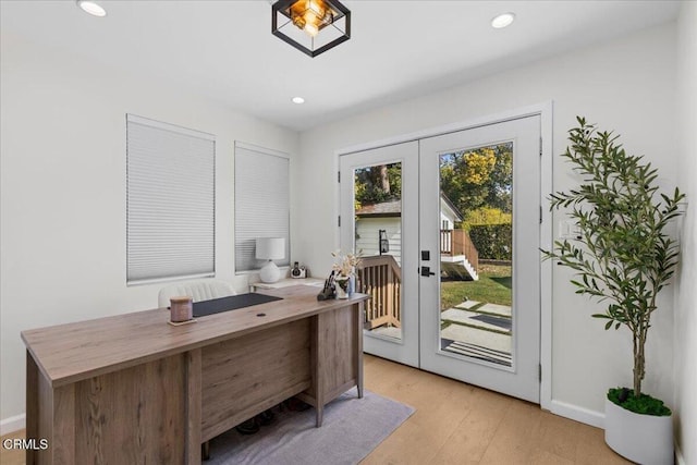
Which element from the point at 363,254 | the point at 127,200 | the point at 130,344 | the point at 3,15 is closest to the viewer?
the point at 130,344

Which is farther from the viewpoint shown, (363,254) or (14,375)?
(363,254)

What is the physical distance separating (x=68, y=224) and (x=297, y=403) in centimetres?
220

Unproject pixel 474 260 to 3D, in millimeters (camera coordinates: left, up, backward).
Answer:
(-1098, -247, -2887)

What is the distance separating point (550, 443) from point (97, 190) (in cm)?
373

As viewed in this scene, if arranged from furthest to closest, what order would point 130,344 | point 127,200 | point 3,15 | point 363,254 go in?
point 363,254
point 127,200
point 3,15
point 130,344

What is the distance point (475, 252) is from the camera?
289 centimetres

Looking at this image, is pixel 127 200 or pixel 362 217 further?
pixel 362 217

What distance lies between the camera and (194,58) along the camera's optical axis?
2.57 m

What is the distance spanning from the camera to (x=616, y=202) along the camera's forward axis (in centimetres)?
201

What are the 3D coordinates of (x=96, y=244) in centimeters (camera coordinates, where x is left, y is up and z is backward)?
(200, -10, -262)

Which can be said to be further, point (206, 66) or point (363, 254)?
point (363, 254)

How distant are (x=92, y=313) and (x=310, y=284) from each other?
1.83 metres

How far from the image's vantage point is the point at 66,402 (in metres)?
1.25

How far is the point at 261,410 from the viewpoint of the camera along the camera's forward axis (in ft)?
6.68

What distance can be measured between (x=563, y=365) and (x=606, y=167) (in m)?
1.43

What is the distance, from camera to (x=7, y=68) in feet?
7.34

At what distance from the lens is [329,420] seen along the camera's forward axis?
234cm

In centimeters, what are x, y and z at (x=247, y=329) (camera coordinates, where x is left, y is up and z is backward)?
(54, -52, -177)

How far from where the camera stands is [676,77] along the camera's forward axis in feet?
6.63

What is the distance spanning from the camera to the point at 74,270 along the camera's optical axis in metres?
2.52

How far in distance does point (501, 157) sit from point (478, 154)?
0.20m

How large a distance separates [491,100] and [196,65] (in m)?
2.45
